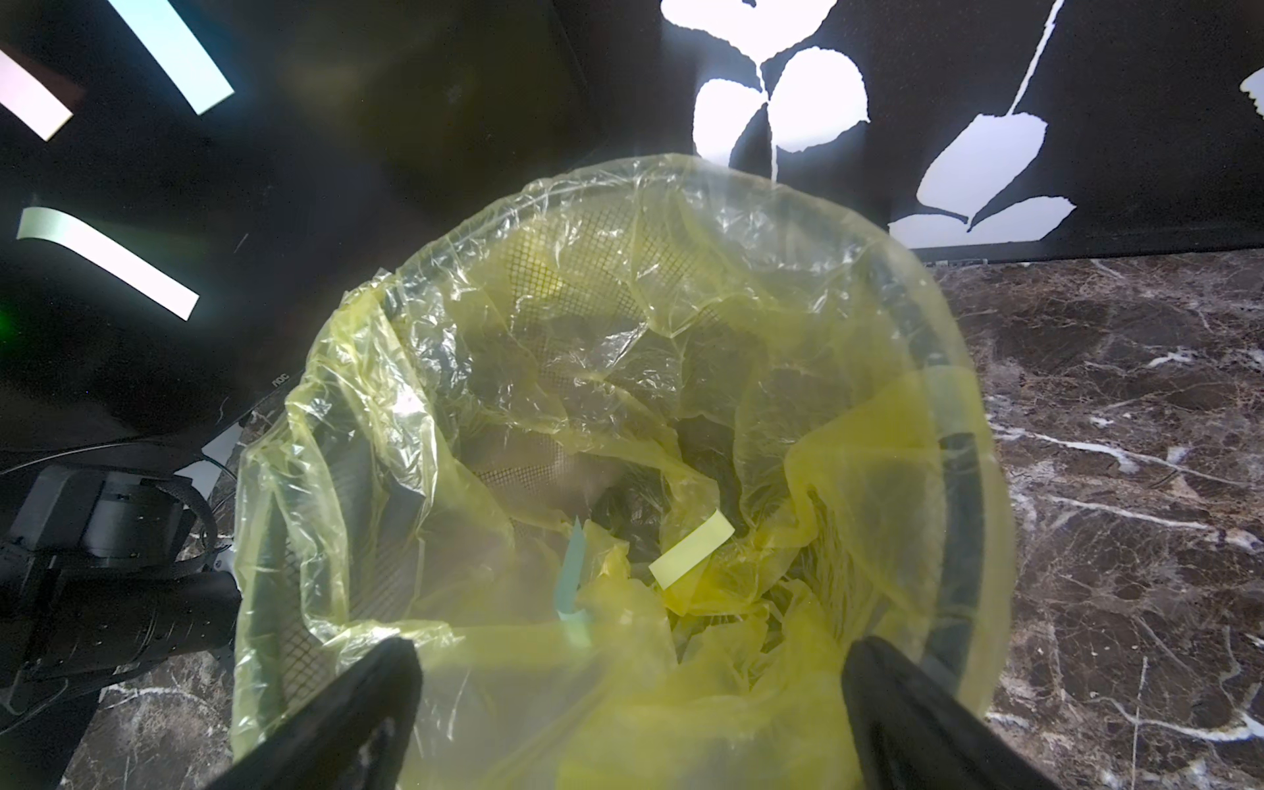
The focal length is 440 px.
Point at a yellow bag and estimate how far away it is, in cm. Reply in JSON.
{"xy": [664, 347], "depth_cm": 26.4}
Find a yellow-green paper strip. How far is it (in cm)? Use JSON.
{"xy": [678, 561], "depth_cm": 32.8}
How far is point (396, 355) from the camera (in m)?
0.196
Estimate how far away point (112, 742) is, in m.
0.477
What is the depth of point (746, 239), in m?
0.162
